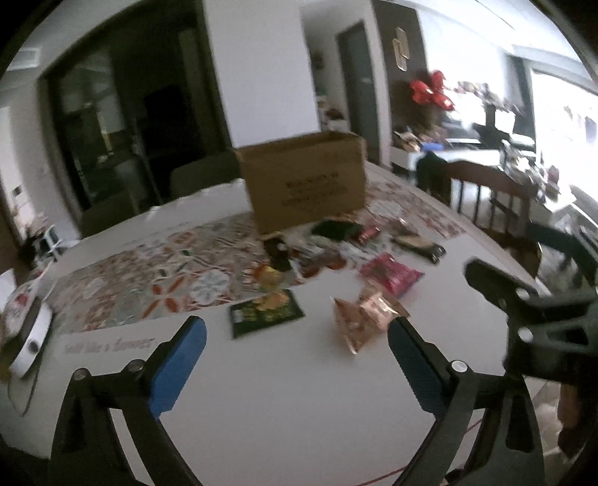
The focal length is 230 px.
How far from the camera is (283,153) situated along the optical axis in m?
0.36

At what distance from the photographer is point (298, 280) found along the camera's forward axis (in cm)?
32.9

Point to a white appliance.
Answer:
[32, 337]

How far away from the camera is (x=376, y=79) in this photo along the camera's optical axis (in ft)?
6.61

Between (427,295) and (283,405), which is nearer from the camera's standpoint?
(283,405)

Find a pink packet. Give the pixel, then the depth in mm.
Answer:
[391, 275], 278 mm

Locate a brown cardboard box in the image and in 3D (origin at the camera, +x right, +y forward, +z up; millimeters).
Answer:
[307,183], at (19, 401, 127)

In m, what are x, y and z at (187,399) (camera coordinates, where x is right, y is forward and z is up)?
(-0.123, 0.200, -0.164)

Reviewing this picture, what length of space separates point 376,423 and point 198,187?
86.3cm

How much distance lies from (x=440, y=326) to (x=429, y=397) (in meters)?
0.21

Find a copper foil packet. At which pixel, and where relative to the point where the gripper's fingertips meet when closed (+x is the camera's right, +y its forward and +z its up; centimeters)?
(364, 318), offset (7.1, 9.4, -3.2)

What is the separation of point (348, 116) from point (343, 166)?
344.6cm

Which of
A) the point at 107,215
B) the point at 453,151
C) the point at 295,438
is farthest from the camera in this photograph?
the point at 453,151

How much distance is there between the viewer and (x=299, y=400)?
0.19 m

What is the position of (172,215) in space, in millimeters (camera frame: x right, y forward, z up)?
(-390, 645, 122)

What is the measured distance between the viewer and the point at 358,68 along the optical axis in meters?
2.35

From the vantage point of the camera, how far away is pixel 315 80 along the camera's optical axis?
356.2 centimetres

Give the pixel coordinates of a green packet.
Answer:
[265,312]

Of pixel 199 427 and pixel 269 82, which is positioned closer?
pixel 199 427

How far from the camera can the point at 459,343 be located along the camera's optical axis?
200mm

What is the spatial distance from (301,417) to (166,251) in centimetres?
45.2

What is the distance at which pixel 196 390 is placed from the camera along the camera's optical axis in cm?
21.0
